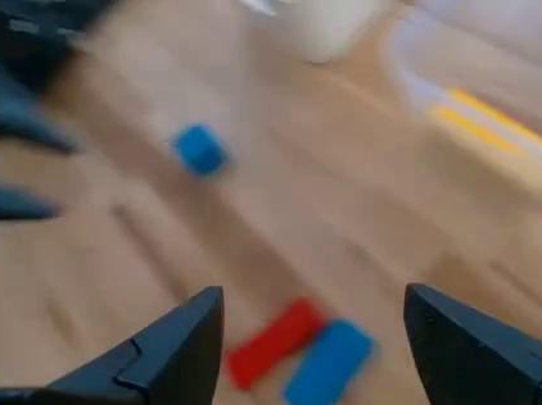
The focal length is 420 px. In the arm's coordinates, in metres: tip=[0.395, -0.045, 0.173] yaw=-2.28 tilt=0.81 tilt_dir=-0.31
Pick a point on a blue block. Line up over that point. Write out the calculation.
Blue block: pixel (340, 350)
Going straight down, the gripper lands at: (401, 354)
Offset right in the image ≈ -0.033 m
Offset up in the image ≈ 0.002 m
Image right, in the arm's axes = (cos(yaw), sin(yaw)) = (cos(-2.28), sin(-2.28)) = (-0.651, -0.759)
Image up, in the arm's axes = (-sin(yaw), cos(yaw)) = (0.759, -0.651)
Move = offset right × image right + offset up × image up = -0.033 × (-0.651, -0.759) + 0.002 × (0.759, -0.651) = (0.023, 0.024) m
New position = tip + move = (0.395, -0.045) + (0.023, 0.024) = (0.418, -0.021) m
Length of the move = √(0.023² + 0.024²) = 0.033 m
Lined up before moving (within 0.02 m)? 0.033 ≥ 0.02, so no
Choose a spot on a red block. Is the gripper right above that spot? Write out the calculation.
Red block: pixel (294, 327)
Going straight down, the gripper lands at: (401, 354)
Offset right in the image ≈ -0.066 m
Offset up in the image ≈ 0.019 m
Image right, in the arm's axes = (cos(yaw), sin(yaw)) = (cos(-2.28), sin(-2.28)) = (-0.651, -0.759)
Image up, in the arm's axes = (-sin(yaw), cos(yaw)) = (0.759, -0.651)
Move = offset right × image right + offset up × image up = -0.066 × (-0.651, -0.759) + 0.019 × (0.759, -0.651) = (0.057, 0.038) m
New position = tip + move = (0.395, -0.045) + (0.057, 0.038) = (0.452, -0.007) m
Length of the move = √(0.057² + 0.038²) = 0.069 m
Lined up (within 0.02 m)? 0.069 ≥ 0.02, so no
